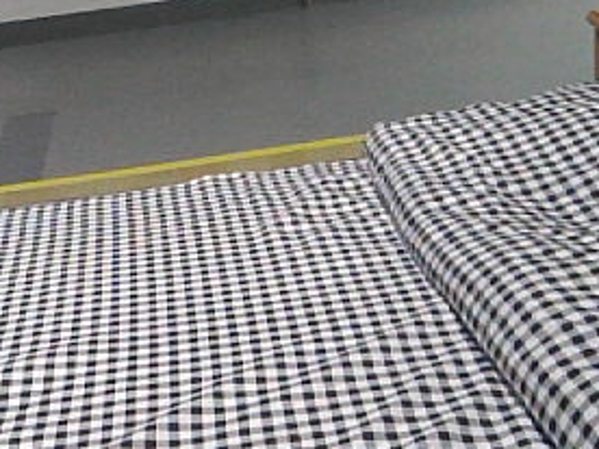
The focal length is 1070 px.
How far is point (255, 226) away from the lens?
4.408 feet

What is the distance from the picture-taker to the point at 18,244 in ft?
4.56

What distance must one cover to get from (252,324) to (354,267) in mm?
154

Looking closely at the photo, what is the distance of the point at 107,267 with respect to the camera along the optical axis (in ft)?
4.21

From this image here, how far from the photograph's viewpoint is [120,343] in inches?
43.51

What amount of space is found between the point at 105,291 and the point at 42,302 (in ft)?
0.24

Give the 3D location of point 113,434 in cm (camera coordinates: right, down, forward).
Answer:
(-16.6, 19.0, 95.4)

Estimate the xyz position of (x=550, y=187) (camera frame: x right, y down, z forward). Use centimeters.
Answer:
(28.1, -4.1, 121.3)

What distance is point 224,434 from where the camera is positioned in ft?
3.08

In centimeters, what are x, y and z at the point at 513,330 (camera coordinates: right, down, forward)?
(19.0, 9.5, 95.6)

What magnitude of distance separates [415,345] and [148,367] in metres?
0.26

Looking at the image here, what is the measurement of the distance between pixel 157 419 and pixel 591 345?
38.6cm

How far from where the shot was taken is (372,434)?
0.91 meters

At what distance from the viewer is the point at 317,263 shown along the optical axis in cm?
122.8

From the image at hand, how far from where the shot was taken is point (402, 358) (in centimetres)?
101.6

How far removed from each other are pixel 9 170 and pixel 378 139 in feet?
6.80

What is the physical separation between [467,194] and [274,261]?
234 mm

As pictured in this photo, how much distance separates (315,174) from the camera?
4.889 ft
